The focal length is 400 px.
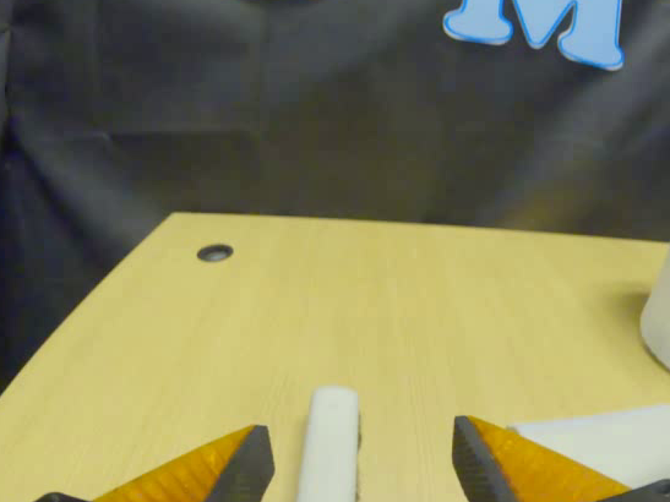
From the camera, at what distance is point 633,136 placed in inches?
20.69

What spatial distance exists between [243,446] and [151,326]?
33.5cm

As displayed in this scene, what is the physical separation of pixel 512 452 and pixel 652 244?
81.2 centimetres

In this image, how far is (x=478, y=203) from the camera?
621 mm

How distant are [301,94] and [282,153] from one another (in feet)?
0.365

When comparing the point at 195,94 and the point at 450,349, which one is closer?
the point at 450,349

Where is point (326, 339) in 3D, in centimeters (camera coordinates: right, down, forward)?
(-0.9, 10.2, 38.6)

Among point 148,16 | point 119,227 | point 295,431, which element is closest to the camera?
point 295,431

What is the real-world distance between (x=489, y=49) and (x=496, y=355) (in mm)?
498

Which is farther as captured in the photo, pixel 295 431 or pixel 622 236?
pixel 622 236

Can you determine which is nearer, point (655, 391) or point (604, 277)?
point (655, 391)

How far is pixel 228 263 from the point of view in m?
0.521

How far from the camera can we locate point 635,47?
1.426 ft

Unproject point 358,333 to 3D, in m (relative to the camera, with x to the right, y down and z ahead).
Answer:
(0.024, 0.097, 0.396)

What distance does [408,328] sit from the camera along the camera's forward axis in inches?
15.87

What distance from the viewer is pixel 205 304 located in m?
0.437

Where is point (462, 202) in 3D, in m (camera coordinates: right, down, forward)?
(0.211, -0.092, 0.623)

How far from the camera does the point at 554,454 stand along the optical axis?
0.290 ft

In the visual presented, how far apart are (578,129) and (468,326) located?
438 mm

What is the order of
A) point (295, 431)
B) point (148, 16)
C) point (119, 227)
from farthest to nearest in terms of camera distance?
point (119, 227) → point (148, 16) → point (295, 431)

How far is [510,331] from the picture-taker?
39.6cm

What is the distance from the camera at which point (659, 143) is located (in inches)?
20.54

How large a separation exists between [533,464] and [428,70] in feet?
1.926
